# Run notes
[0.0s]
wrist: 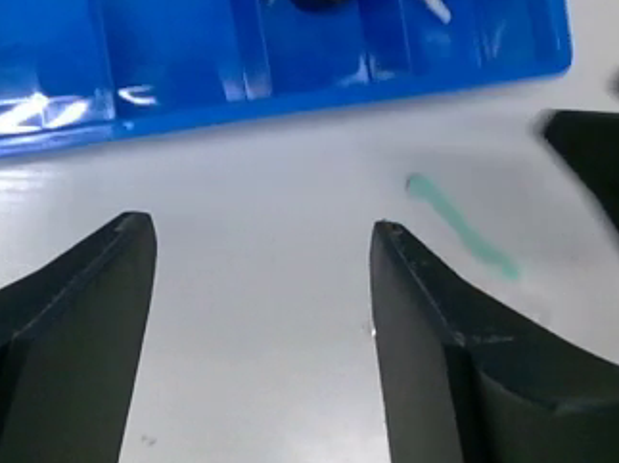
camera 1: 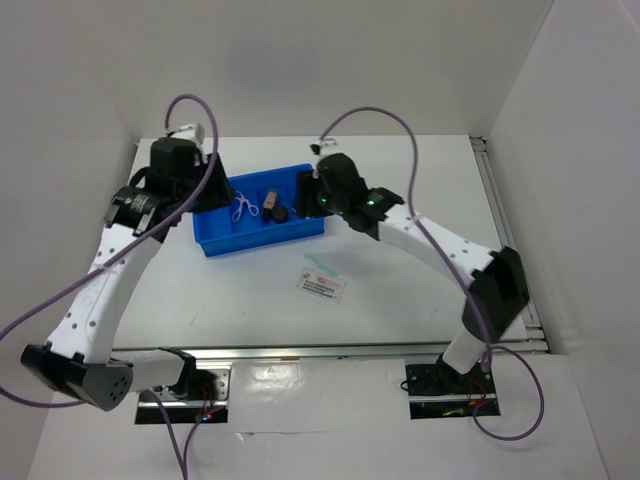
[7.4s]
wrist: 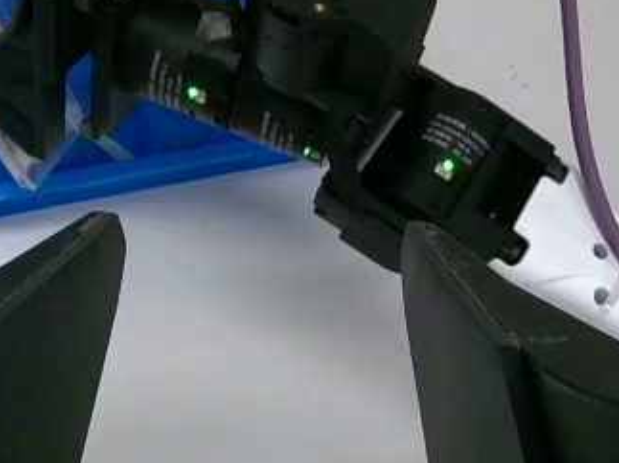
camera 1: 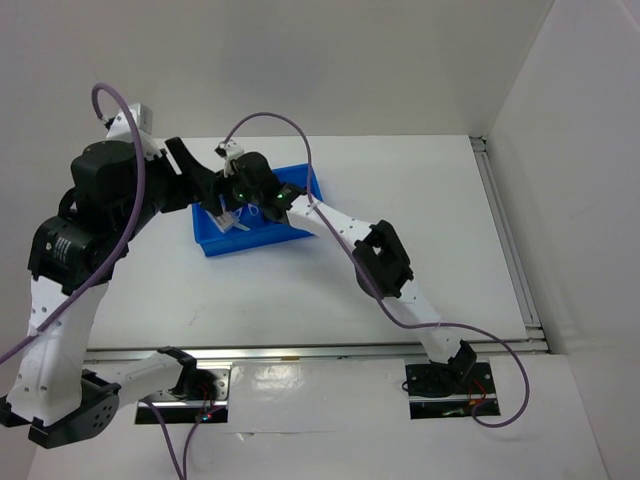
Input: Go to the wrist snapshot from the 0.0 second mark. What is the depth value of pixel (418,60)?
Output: 48.2 cm.
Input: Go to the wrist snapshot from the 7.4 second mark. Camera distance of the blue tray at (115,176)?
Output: 48.2 cm.
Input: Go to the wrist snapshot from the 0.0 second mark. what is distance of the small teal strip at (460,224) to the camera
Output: 50.3 cm.
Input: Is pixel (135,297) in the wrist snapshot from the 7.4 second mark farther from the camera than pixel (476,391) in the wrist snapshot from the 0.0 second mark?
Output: Yes.
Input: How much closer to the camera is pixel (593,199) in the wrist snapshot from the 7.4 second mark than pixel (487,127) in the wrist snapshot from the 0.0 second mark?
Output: 17.2 cm.
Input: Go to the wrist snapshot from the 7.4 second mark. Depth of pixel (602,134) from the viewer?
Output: 77.0 cm.
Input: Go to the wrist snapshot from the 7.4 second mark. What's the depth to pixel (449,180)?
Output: 31.7 cm.
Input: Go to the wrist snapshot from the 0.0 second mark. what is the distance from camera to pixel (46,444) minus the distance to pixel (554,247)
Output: -43.6 cm.
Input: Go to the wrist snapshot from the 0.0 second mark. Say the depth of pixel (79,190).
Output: 42.7 cm.
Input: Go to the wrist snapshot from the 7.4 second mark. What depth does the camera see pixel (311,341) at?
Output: 60.2 cm.
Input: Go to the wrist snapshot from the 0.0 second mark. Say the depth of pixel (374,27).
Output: 45.4 cm.
